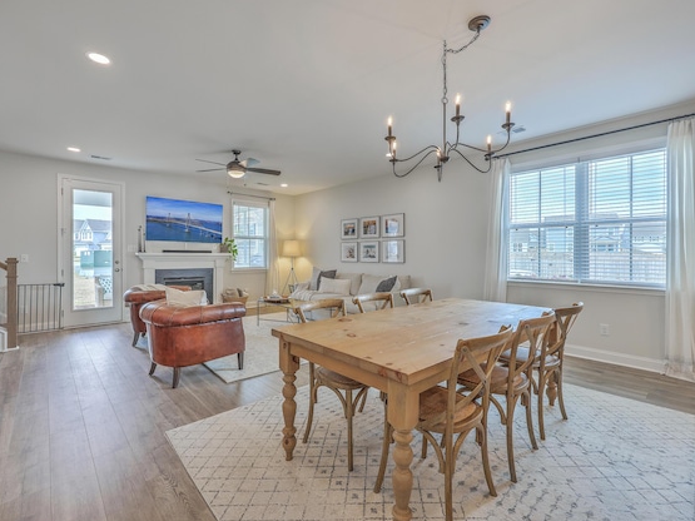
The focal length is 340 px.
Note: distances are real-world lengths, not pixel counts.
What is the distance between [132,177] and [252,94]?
12.7 feet

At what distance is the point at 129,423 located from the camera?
2.34 meters

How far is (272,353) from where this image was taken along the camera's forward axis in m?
3.95

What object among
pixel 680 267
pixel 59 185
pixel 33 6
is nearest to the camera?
pixel 33 6

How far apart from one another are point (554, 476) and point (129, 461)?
2.37 meters

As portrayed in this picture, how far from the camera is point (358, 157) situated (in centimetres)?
508

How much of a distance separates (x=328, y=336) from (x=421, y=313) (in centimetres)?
99

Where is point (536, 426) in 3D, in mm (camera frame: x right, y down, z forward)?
(1299, 1144, 2407)

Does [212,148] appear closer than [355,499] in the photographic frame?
No

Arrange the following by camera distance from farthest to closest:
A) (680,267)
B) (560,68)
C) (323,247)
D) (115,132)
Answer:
(323,247) → (115,132) → (680,267) → (560,68)

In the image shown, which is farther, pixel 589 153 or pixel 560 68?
pixel 589 153

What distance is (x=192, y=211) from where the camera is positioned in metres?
6.35

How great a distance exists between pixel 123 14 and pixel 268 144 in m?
2.47

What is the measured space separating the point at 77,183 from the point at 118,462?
503 cm

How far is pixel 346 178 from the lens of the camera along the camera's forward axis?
6.45 m

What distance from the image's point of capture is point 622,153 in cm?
374

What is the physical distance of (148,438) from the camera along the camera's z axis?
217cm

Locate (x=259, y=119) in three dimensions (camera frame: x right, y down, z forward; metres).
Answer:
(-0.95, -1.51, 3.63)

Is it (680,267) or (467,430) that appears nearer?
(467,430)

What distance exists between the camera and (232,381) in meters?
3.14

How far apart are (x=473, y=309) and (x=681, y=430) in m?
1.48

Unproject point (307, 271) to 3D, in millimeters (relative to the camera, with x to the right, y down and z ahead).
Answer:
(-922, 240, 7718)

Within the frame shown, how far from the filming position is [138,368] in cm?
342
